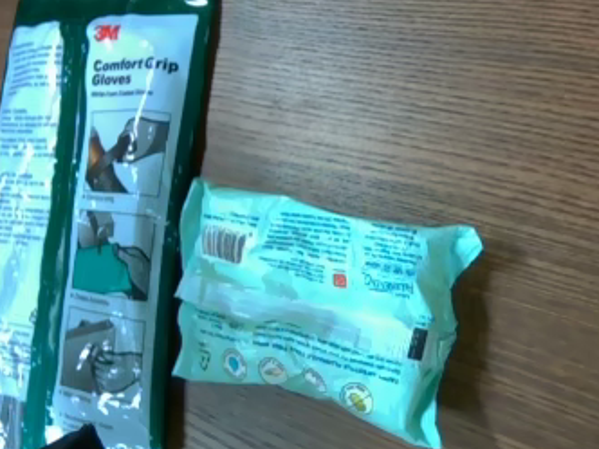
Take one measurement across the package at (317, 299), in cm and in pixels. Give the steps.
Physical size ≈ 6.7 cm
Opposite edges: (298, 391), (335, 213)
Size in pixels = √((335 - 298)² + (391 - 213)²) = 182 px
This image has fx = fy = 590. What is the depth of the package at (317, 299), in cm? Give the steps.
Distance from the camera = focal length · physical size / size in pixels = 590 · 6.7 / 182 = 21.7 cm
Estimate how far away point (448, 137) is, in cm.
22.4
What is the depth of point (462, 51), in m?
0.223
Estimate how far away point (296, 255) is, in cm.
22.0
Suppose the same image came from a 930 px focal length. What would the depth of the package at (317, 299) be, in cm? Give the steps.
Distance from the camera = focal length · physical size / size in pixels = 930 · 6.7 / 182 = 34.2 cm
